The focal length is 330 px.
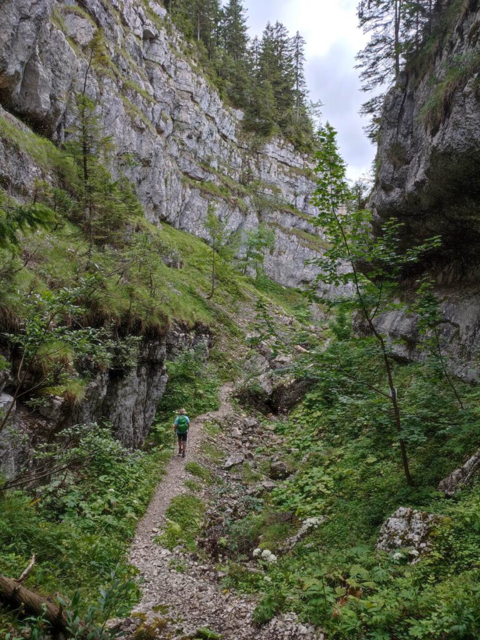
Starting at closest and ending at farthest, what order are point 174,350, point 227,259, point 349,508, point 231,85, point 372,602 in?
point 372,602
point 349,508
point 174,350
point 227,259
point 231,85

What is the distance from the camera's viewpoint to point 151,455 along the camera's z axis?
33.5 ft

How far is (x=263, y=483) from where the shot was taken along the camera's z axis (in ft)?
30.2

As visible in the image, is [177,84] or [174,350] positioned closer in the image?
[174,350]

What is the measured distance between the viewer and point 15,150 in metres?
11.5

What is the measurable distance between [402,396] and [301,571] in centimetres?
498

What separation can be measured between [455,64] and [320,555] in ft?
38.4

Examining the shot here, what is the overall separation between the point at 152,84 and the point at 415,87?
94.4ft

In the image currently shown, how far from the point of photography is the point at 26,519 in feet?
16.3

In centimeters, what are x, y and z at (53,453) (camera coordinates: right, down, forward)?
(-289, 207, 511)

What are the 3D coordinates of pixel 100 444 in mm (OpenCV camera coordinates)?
(-2262, 2009, 5348)

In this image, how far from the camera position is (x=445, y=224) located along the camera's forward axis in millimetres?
9703

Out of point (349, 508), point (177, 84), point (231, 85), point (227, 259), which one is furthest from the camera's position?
point (231, 85)

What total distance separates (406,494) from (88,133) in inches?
541

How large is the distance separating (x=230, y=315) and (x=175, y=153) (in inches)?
788

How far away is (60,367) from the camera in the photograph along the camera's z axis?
5.57 meters

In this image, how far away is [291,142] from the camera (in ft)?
155

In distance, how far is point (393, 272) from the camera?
5.80 meters

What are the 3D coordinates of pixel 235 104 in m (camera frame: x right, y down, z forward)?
(-0.54, -28.93, 44.25)

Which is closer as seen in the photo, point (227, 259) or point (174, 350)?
point (174, 350)

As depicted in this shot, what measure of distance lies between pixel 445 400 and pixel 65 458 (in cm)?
696

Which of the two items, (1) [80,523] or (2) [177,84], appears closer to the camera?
(1) [80,523]

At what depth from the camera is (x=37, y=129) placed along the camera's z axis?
14.6 m
